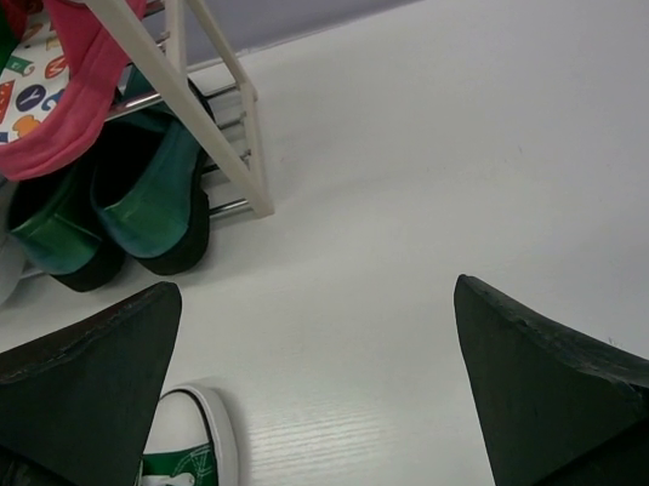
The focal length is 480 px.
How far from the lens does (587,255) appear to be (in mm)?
404

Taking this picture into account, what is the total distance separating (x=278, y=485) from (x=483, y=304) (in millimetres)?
337

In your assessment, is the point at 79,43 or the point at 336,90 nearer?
the point at 79,43

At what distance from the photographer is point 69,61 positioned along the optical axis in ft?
1.090

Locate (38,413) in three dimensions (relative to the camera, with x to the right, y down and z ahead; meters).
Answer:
(-0.047, 0.028, 0.080)

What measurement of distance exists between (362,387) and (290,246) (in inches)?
6.26

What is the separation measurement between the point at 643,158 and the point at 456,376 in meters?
0.264

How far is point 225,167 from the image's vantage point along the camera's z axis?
432 millimetres

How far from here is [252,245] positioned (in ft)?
1.660

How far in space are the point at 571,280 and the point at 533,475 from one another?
0.348 meters

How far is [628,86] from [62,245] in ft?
1.864

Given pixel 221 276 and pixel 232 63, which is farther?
pixel 232 63

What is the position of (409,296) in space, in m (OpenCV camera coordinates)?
(0.077, 0.048, 0.433)

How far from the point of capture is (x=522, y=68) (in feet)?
1.671

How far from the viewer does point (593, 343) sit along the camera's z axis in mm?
91

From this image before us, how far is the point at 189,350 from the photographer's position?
1.549 ft

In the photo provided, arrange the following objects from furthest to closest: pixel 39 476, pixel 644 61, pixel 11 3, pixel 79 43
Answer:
pixel 644 61 > pixel 11 3 > pixel 79 43 > pixel 39 476

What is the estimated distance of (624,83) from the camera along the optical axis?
0.466 metres

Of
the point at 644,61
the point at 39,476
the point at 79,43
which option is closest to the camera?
the point at 39,476

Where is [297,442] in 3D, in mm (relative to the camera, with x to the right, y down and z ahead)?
(-22, 167, 405)

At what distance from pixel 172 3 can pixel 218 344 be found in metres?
0.310

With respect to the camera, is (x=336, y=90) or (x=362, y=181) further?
(x=336, y=90)

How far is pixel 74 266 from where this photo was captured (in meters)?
0.459
